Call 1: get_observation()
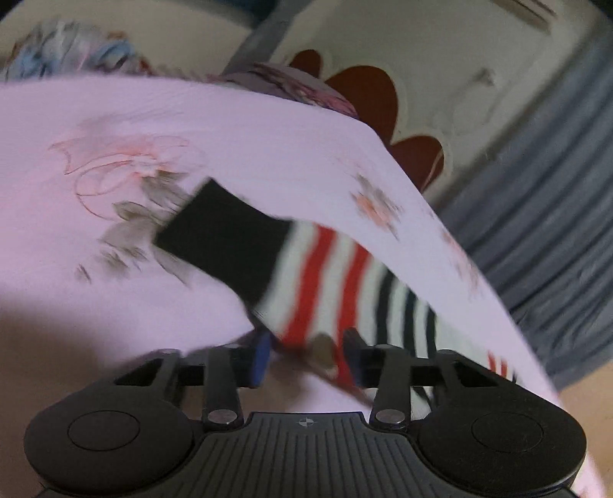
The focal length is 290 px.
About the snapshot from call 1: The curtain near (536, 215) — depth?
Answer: approx. 118.1 cm
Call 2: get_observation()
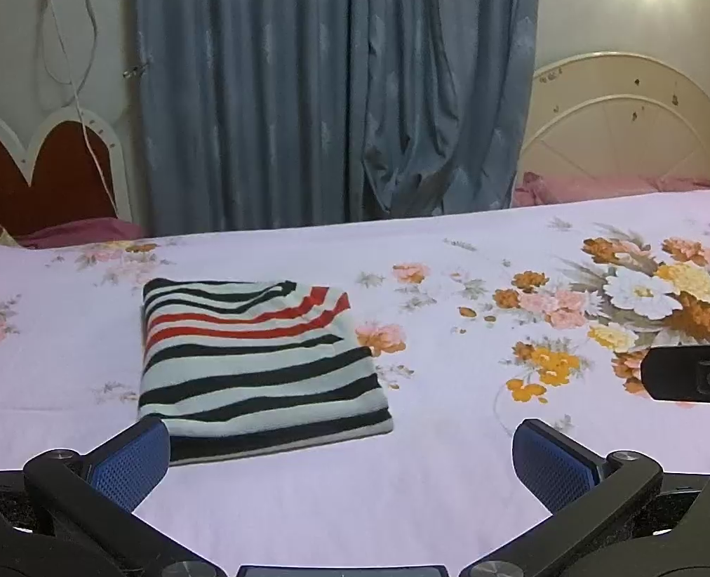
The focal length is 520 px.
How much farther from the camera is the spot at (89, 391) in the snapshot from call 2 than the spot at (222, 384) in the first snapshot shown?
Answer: 40.9 cm
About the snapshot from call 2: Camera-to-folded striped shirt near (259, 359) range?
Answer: approx. 48.1 cm
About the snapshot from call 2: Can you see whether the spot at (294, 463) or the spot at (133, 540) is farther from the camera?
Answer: the spot at (294, 463)
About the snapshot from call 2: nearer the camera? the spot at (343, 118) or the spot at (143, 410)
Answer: the spot at (143, 410)
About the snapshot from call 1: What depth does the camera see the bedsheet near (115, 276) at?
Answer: approx. 10.3 cm
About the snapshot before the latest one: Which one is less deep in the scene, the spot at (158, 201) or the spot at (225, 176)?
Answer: the spot at (158, 201)
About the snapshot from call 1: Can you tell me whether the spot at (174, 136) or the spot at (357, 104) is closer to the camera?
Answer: the spot at (174, 136)
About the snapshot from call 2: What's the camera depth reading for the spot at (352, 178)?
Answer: approx. 193.6 cm
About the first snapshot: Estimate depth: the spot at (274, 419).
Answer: approx. 6.2 cm
